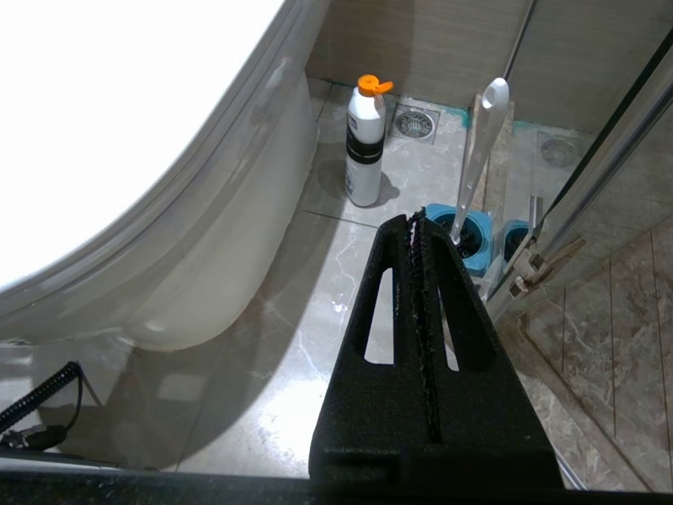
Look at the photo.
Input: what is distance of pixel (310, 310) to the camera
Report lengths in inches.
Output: Maybe 29.7 in.
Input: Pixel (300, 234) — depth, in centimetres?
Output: I'd estimate 81.8 cm.
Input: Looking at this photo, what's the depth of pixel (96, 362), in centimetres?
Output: 72.7 cm or so.
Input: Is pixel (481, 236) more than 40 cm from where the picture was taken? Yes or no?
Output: Yes.
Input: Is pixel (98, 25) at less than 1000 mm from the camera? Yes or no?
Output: Yes.
